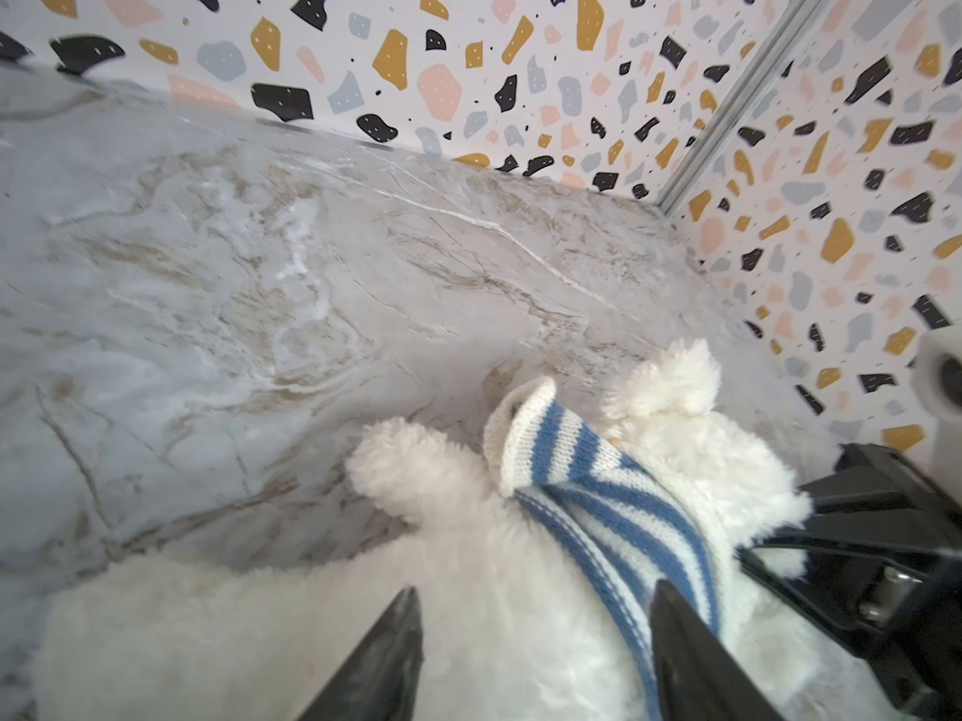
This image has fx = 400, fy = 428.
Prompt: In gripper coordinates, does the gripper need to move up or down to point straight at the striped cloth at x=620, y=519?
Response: down

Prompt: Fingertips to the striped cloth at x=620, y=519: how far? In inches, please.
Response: 2.6 in

